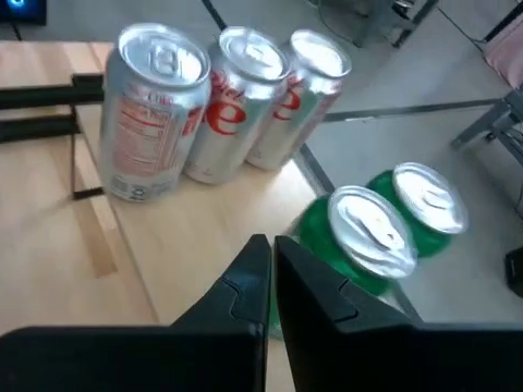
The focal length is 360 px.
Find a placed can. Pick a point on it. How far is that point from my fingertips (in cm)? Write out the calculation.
Where the fingertips would meet: at (279, 252), depth ~ 10.9 cm
Placed can: at (320, 63), depth ~ 27.5 cm
Forward = object depth - fingertip depth = 27.5 - 10.9 = 16.6 cm
Right of the fingertips ~ 4.9 cm
Down from the fingertips ~ -11.8 cm
Total distance = sqrt(forward**2 + right**2 + down**2) = sqrt(16.6**2 + 4.9**2 + (-11.8)**2) = 20.9 cm
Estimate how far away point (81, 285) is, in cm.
37.1
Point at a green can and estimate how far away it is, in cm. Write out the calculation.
Location: (350, 229)
Edges: (315, 201), (411, 272)
Apparent size = sqrt((411 - 315)**2 + (272 - 201)**2) = 119 px
Actual size ~ 6.1 cm
Depth = focal length * actual size / apparent size = 360 * 6.1 / 119 = 18.5 cm
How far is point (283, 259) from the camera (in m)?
0.09
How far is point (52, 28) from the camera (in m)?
1.69
